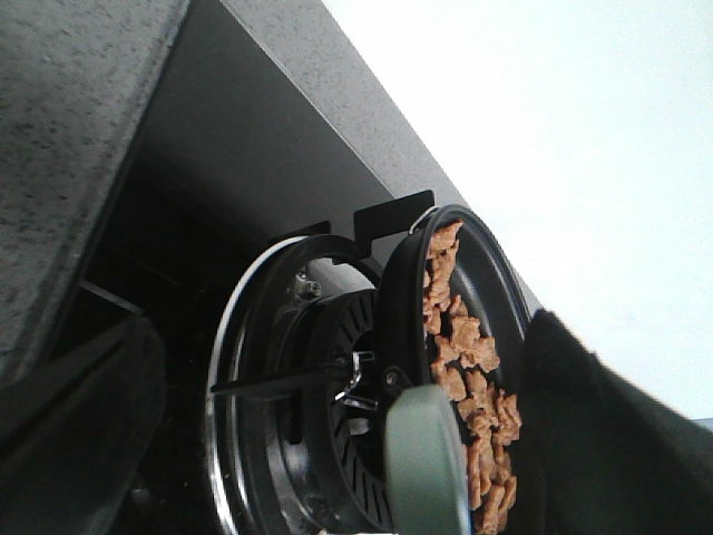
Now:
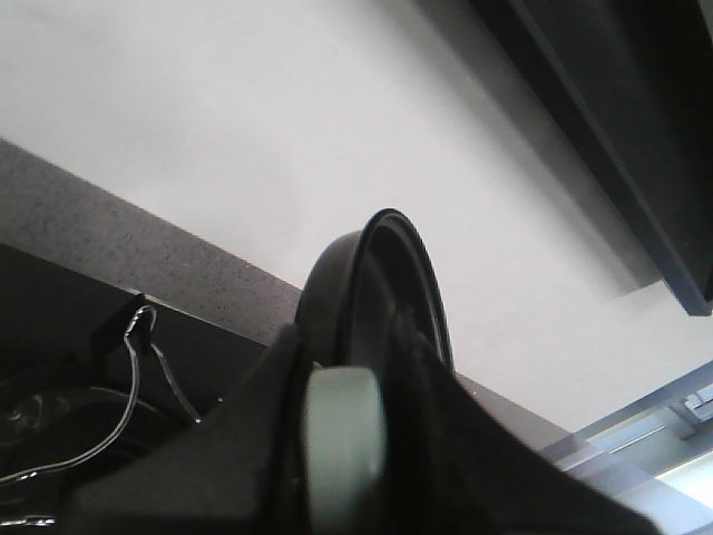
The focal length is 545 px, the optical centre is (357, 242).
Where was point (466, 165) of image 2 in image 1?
out of view
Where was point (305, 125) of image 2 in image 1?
[594, 49]
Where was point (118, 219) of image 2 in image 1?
[365, 90]
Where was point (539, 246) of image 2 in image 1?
out of view
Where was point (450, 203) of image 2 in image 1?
[680, 179]
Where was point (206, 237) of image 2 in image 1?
[421, 134]
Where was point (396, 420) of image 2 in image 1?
on the gripper
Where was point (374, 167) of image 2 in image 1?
[632, 117]
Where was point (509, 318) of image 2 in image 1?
[651, 306]
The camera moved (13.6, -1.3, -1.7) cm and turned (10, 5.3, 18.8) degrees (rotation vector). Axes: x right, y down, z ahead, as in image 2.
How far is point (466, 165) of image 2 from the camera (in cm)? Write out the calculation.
Same point in image 1: out of view, so can't triangulate
Depth by eye ≈ 53.0 cm
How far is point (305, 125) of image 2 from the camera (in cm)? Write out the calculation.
Same point in image 1: (594, 49)
Lens distortion: small
Corrected for the turn = (594, 49) rotated by (-10, -5.3, -18.8) degrees = (473, 101)
Disparity in x = 473 - 305 = 168 px
Pixels from centre = 473 - 357 = 116 px
Depth = (focal length * move right - pixels from centre * move ahead) / disparity = (545 * 13.6 - 116 * (-1.7)) / 168 = (7412 - (-197.2)) / 168 = 7609.2 / 168 = 45.3 cm
